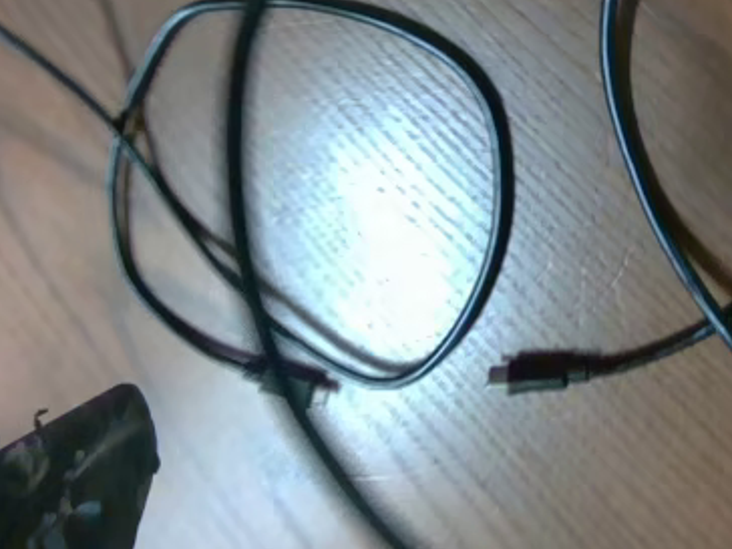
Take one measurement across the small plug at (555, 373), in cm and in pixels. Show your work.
Actual size ≈ 3.4 cm
Edges: (489, 373), (592, 373)
Size in the image = 592 - 489 = 103 px
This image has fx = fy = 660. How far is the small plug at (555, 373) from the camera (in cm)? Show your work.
Depth = focal length · actual size / size in the image = 660 · 3.4 / 103 = 21.8 cm
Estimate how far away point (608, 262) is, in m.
0.19
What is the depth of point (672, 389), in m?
0.20
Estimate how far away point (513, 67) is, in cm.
19.1
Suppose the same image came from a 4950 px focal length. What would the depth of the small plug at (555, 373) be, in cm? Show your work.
Depth = focal length · actual size / size in the image = 4950 · 3.4 / 103 = 163.4 cm
